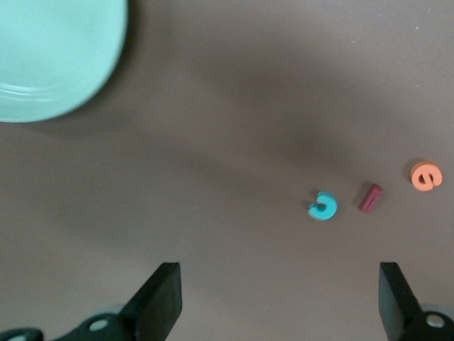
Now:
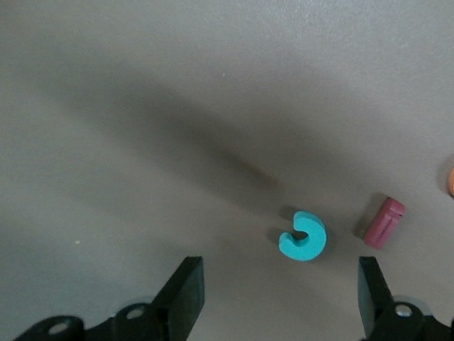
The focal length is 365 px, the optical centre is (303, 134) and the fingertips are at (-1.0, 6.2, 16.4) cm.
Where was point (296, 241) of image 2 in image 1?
[318, 209]
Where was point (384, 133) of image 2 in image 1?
[370, 147]
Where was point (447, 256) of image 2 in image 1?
[410, 218]
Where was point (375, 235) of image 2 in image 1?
[365, 205]
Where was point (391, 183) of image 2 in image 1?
[375, 176]
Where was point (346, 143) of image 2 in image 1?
[348, 152]
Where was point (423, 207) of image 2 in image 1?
[394, 189]
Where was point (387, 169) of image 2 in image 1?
[373, 167]
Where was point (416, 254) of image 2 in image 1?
[391, 216]
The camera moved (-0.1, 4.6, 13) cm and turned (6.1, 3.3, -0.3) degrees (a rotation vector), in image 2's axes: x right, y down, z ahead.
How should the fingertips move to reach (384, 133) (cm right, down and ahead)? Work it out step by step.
Same point in image 1: (370, 147)
Lens distortion: small
With the camera's turn undone = (370, 147) rotated by (-6.1, -3.3, 0.3) degrees = (349, 186)
Shift in y = 186 − 133 = 53 px
Pixels from centre = 186 − 134 = 52 px
Depth = (focal length × move down − pixels from centre × move ahead) / shift = (365 × 4.6 − 52 × 13) / 53 = (1679 − 676) / 53 = 1003 / 53 = 18.9 cm
Right of the camera = (x − centre x) × depth / focal length = (384 − 303) × 18.9 / 365 = 4.2 cm
Down from the camera = (y − centre y) × depth / focal length = (133 − 134) × 18.9 / 365 = -0.1 cm
From the fingertips = (right, down, depth) − fingertips = (4.2, -0.1, 18.9) − (-1.0, 6.2, 16.4) = (5.2, -6.3, 2.5) cm
Between the fingers? no
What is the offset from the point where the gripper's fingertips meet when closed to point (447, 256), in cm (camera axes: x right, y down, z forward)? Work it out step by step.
Same point in image 1: (410, 218)
Lens distortion: small
With the camera's turn undone = (410, 218) rotated by (-6.1, -3.3, 0.3) degrees = (390, 259)
Shift in x = 390 − 447 = -57 px
Pixels from centre = 390 − 303 = 87 px
Depth = (focal length × move right − pixels from centre × move ahead) / shift = (365 × (-0.1) − 87 × 13) / (-57) = (-36.5 − 1131) / (-57) = -1167.5 / (-57) = 20.5 cm
Right of the camera = (x − centre x) × depth / focal length = (447 − 303) × 20.5 / 365 = 8.1 cm
Down from the camera = (y − centre y) × depth / focal length = (256 − 134) × 20.5 / 365 = 6.9 cm
From the fingertips = (right, down, depth) − fingertips = (8.1, 6.9, 20.5) − (-1.0, 6.2, 16.4) = (9.1, 0.7, 4.1) cm
Between the fingers? no
